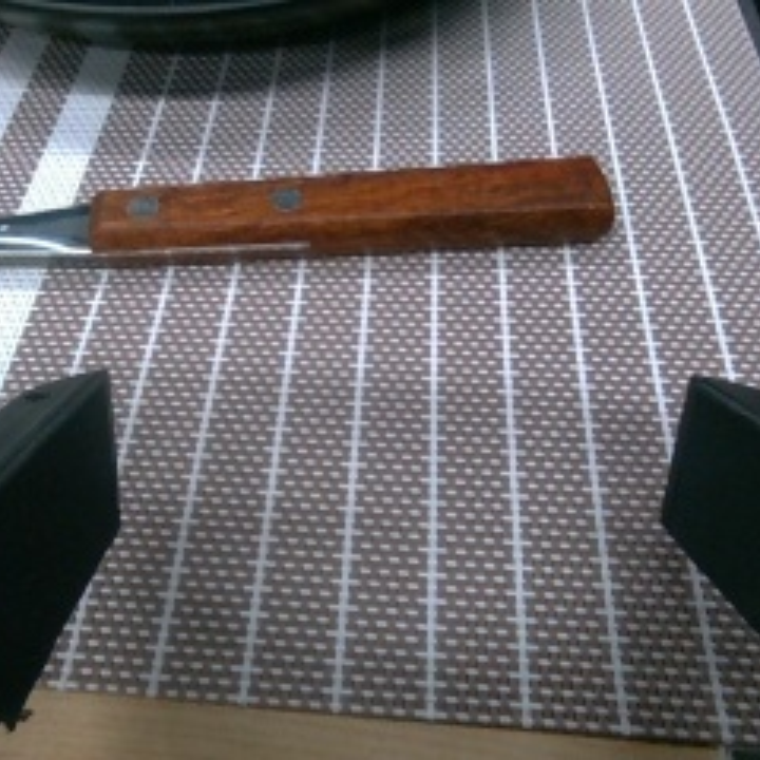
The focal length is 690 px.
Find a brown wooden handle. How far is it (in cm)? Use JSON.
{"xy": [520, 201], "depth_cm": 12.8}
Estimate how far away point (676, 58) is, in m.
0.162
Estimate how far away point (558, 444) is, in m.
0.112
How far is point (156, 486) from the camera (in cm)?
11.1
